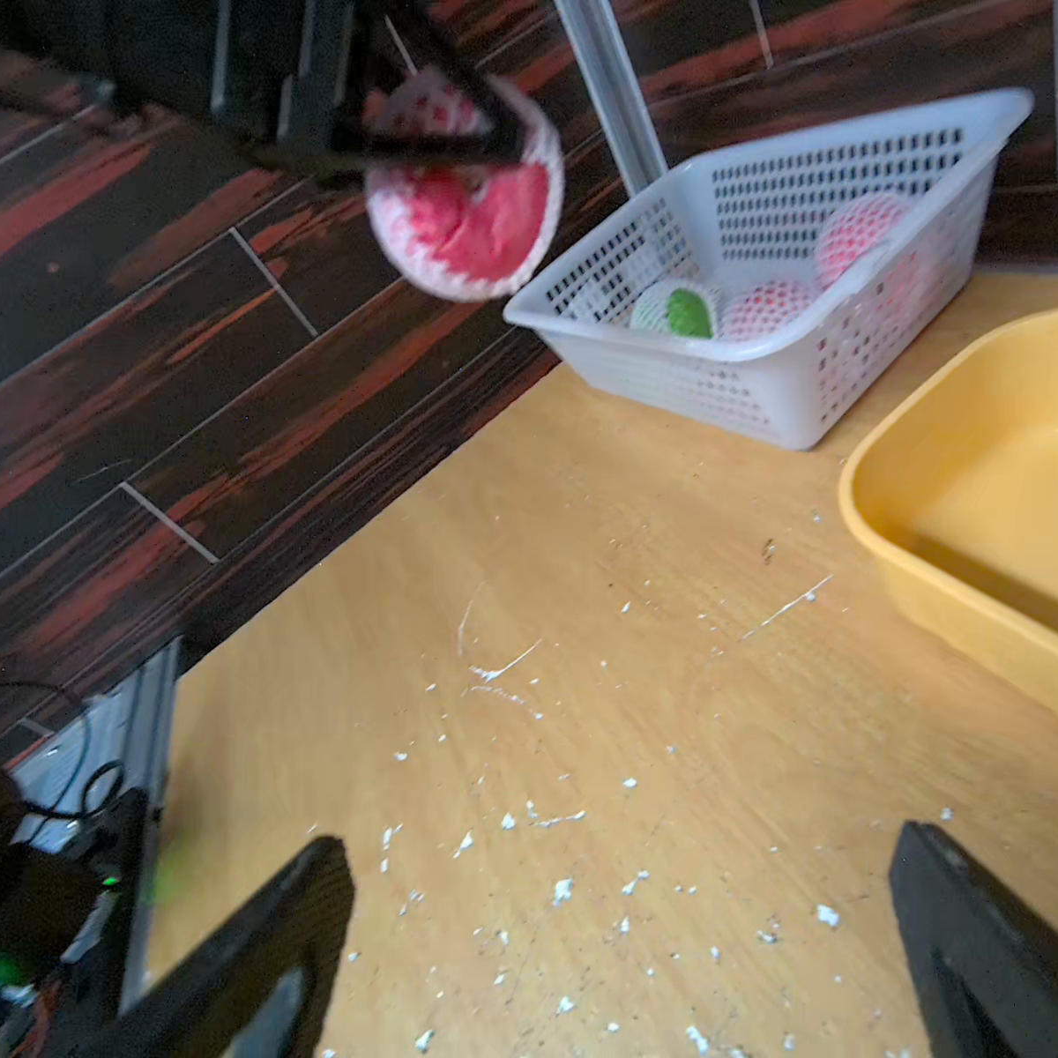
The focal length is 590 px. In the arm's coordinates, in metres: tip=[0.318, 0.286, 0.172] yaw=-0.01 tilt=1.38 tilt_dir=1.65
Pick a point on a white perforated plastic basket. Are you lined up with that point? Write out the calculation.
White perforated plastic basket: at (763, 404)
Where the gripper would land if it went straight down: below the picture
Error right in the picture ~ 0.049 m
Error up in the picture ~ 0.278 m
Picture right, in the arm's axes = (cos(yaw), sin(yaw)) = (cos(-0.01), sin(-0.01)) = (1.000, -0.010)
Picture up, in the arm's axes = (-sin(yaw), cos(yaw)) = (0.010, 1.000)
Move = error right * picture right + error up * picture up = 0.049 * (1.000, -0.010) + 0.278 * (0.010, 1.000) = (0.052, 0.278) m
New position = tip + move = (0.318, 0.286) + (0.052, 0.278) = (0.370, 0.564) m
Distance to move = sqrt(0.052**2 + 0.278**2) = 0.283 m
Lined up (within 0.02 m)? 0.283 >= 0.02, so no
